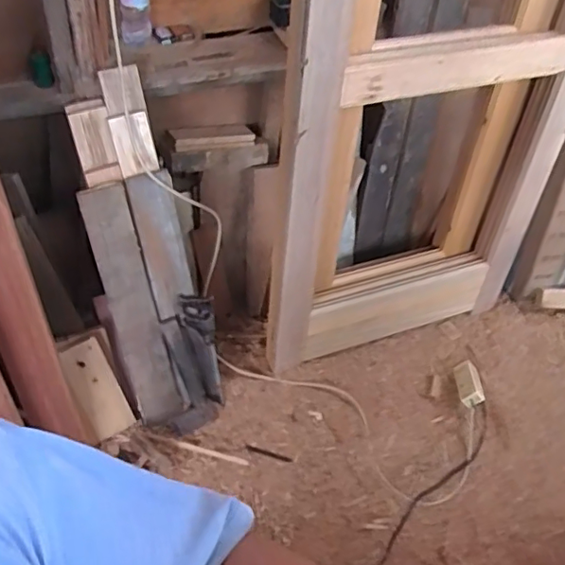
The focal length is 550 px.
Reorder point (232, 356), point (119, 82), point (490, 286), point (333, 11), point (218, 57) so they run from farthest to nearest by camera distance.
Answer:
point (490, 286)
point (232, 356)
point (218, 57)
point (119, 82)
point (333, 11)

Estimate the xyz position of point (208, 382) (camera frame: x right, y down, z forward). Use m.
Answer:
(-0.207, 0.276, 1.539)

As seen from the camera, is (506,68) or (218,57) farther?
(218,57)

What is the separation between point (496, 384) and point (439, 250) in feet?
1.442

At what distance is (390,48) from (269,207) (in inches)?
23.10

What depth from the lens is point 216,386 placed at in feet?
5.072

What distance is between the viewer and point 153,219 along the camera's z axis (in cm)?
130.4

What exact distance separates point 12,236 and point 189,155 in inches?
24.96

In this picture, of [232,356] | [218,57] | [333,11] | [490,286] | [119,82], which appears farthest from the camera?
[490,286]

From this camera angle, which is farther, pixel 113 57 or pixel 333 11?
pixel 113 57

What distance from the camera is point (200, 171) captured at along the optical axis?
158.4cm

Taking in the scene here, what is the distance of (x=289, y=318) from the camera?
60.98 inches

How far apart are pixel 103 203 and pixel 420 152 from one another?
978 millimetres

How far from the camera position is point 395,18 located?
1449 millimetres

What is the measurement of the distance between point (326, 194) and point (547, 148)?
0.646m

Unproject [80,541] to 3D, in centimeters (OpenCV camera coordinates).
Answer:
(-10.0, 12.7, 27.4)

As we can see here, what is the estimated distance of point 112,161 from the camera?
1294 millimetres

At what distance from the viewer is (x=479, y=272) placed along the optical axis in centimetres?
172.2

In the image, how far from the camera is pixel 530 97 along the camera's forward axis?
1.437 m

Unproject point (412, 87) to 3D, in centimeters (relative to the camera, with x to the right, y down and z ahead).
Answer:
(27.2, -41.2, 116.2)

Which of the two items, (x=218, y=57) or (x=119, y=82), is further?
(x=218, y=57)

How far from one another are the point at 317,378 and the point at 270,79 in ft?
2.861

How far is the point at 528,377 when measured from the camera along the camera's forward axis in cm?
178.5
